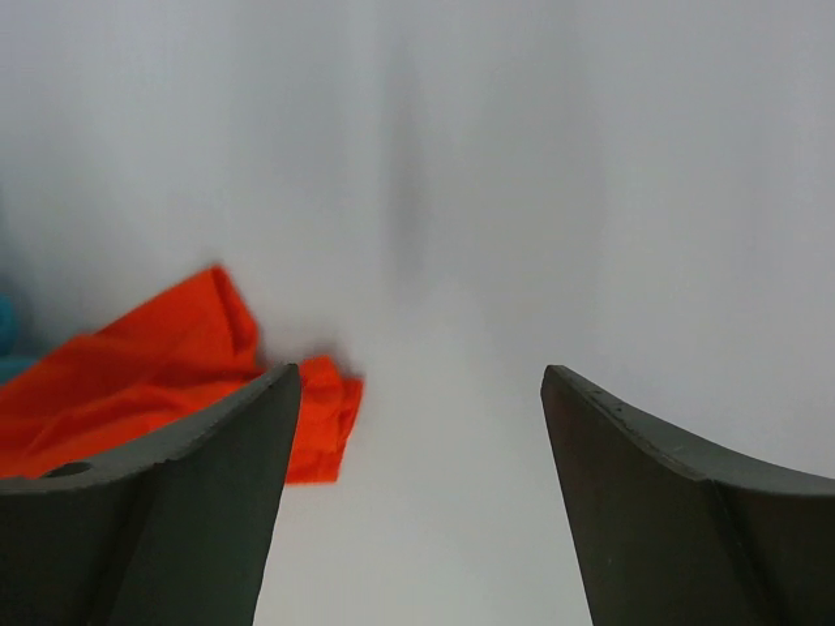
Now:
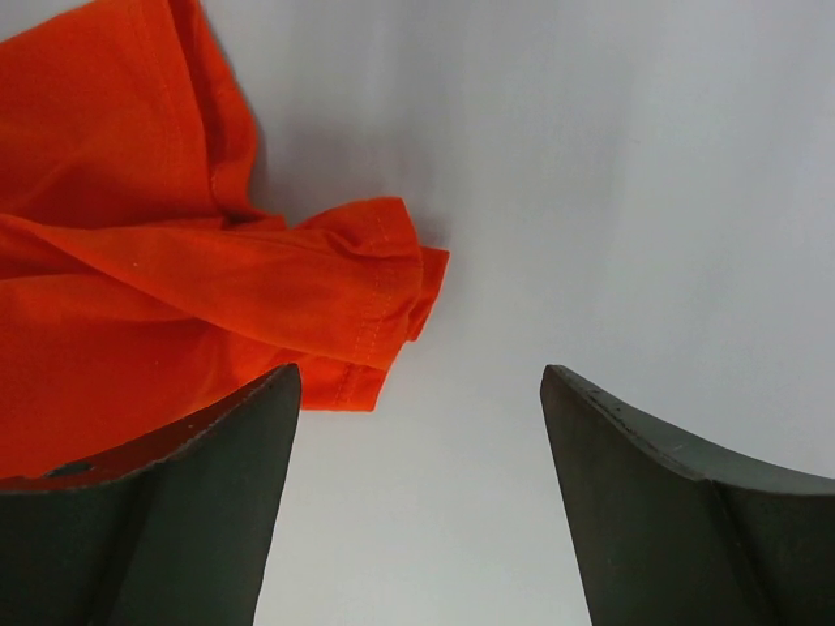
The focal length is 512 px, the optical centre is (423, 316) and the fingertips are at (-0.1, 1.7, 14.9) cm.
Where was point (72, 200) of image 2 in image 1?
[169, 377]
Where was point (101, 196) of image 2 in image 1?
[183, 373]
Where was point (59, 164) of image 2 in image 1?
[164, 360]
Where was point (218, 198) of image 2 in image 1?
[239, 367]
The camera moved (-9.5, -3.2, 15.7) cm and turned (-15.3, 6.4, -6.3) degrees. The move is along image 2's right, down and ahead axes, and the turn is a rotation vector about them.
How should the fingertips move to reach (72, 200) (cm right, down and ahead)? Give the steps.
Same point in image 1: (169, 377)
Lens distortion: small, but the shift is too small to rely on once the turn is undone
Depth by eye: about 18.8 cm
Right of the camera: about -13.1 cm
Down from the camera: about -4.3 cm
From the fingertips = (right, down, depth) - fingertips = (-13.1, -4.3, 18.8) - (-0.1, 1.7, 14.9) = (-13.0, -6.0, 3.9) cm
Between the fingers? no
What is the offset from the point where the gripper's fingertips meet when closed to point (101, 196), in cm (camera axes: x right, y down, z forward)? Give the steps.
Same point in image 1: (183, 373)
Lens distortion: small
With the camera's turn undone = (183, 373) rotated by (15.3, -6.4, 6.3) degrees = (108, 202)
Parallax in x = 108 - 101 = 7 px, too small to triangulate
Depth by eye: about 18.9 cm
Right of the camera: about -12.1 cm
Down from the camera: about -4.5 cm
From the fingertips = (right, down, depth) - fingertips = (-12.1, -4.5, 18.9) - (-0.1, 1.7, 14.9) = (-12.0, -6.2, 4.0) cm
Between the fingers? no
